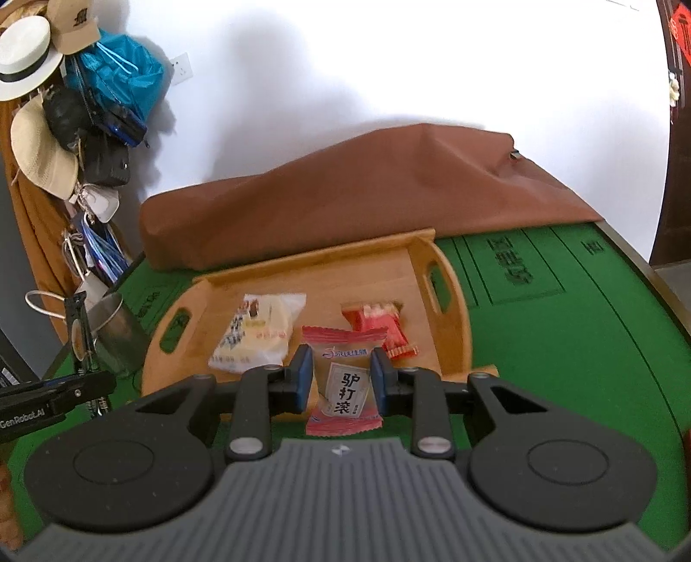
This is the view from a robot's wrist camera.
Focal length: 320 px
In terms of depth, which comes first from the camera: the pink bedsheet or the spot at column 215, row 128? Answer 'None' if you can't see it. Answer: None
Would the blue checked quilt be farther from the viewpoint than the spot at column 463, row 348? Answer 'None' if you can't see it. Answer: None
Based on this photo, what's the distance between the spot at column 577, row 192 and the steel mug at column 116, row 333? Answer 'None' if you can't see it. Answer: 126.4 cm.
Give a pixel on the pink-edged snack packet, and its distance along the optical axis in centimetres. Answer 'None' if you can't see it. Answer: column 343, row 380, 13.7 cm
